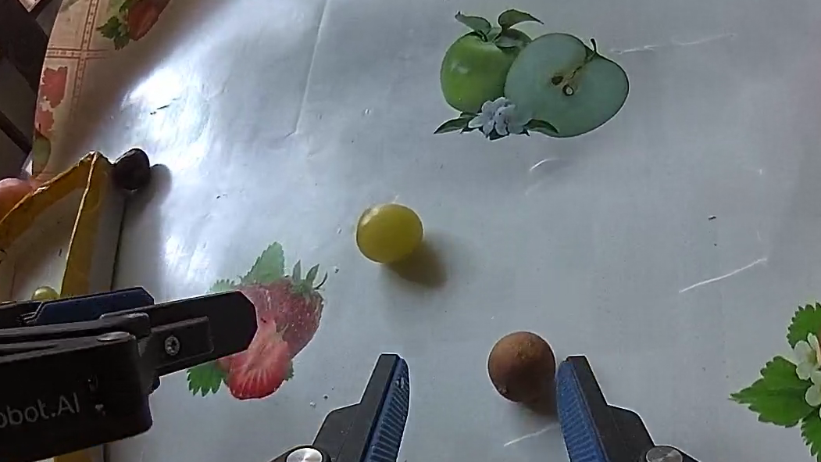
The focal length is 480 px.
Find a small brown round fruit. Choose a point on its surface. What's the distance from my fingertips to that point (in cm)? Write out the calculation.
Where the fingertips would meet: pixel (482, 378), depth: about 12.9 cm
Small brown round fruit: pixel (520, 360), depth: about 14.7 cm
Forward = object depth - fingertip depth = 14.7 - 12.9 = 1.8 cm
Right of the fingertips: about 1.2 cm
Down from the fingertips: about -0.1 cm
Straight-line distance = sqrt(forward^2 + right^2 + down^2) = sqrt(1.8^2 + 1.2^2 + (-0.1)^2) = 2.2 cm
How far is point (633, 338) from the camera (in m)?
0.16
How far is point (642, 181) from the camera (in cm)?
18.4
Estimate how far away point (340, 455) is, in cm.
7.8
